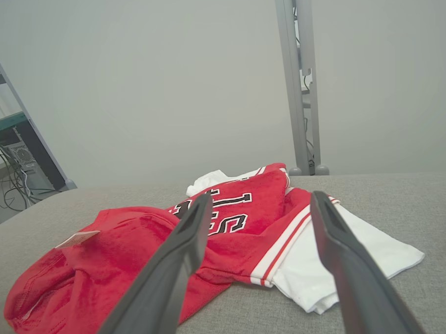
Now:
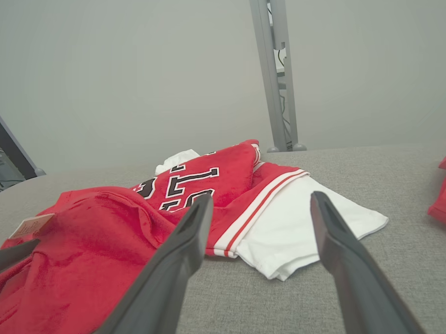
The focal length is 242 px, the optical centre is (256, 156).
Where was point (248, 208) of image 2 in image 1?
[281, 236]
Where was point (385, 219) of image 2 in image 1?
[421, 254]
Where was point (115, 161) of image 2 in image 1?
[142, 175]
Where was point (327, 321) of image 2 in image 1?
out of view
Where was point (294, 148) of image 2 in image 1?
[316, 168]
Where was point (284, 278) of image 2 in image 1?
[321, 311]
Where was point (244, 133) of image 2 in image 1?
[267, 152]
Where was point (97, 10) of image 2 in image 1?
[134, 35]
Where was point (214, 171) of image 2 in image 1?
[247, 197]
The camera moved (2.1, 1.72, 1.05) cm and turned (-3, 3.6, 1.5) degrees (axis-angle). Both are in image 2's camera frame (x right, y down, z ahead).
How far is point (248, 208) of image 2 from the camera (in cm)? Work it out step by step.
Same point in image 1: (281, 236)
Lens distortion: small
With the camera's turn undone = (281, 236) rotated by (3, -3.6, -1.5) degrees = (267, 221)
Parallax in x = 267 - 248 = 19 px
Pixels from centre = 267 - 256 = 11 px
Depth = (focal length · move right - pixels from centre · move ahead) / parallax = (242 · 2.1 - 11 · 1.05) / 19 = (508.2 - 11.55) / 19 = 496.65 / 19 = 26.1 cm
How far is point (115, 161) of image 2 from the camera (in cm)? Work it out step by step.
Same point in image 1: (142, 175)
Lens distortion: small
With the camera's turn undone = (142, 175) rotated by (3, -3.6, -1.5) degrees = (124, 166)
Parallax in x = 124 - 115 = 9 px, too small to triangulate
Estimated depth ≈ 77.5 cm
